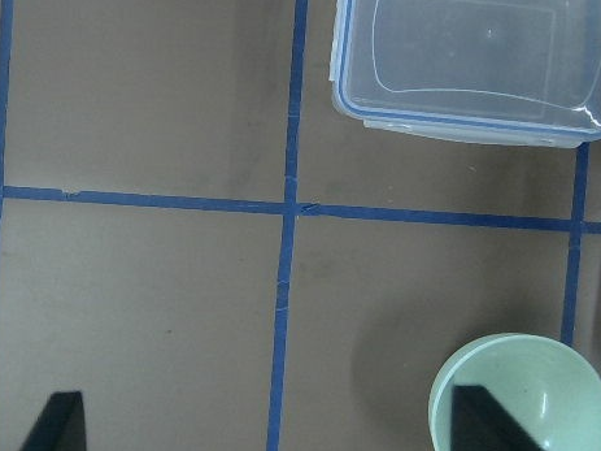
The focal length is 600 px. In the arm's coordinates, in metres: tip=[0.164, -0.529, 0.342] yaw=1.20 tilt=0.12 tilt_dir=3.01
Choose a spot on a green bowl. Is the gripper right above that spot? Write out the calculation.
Green bowl: at (541, 380)
Going straight down, the gripper lands at: (247, 262)
Offset right in the image ≈ 0.240 m
Offset up in the image ≈ -0.099 m
Image right, in the arm's axes = (cos(yaw), sin(yaw)) = (cos(1.20), sin(1.20)) = (0.362, 0.932)
Image up, in the arm's axes = (-sin(yaw), cos(yaw)) = (-0.932, 0.362)
Move = offset right × image right + offset up × image up = 0.240 × (0.362, 0.932) + (-0.099) × (-0.932, 0.362) = (0.179, 0.188) m
Goal = tip + move = (0.164, -0.529) + (0.179, 0.188) = (0.343, -0.341) m
Length of the move = √(0.179² + 0.188²) = 0.260 m
Lined up (within 0.02 m)? 0.260 ≥ 0.02, so no
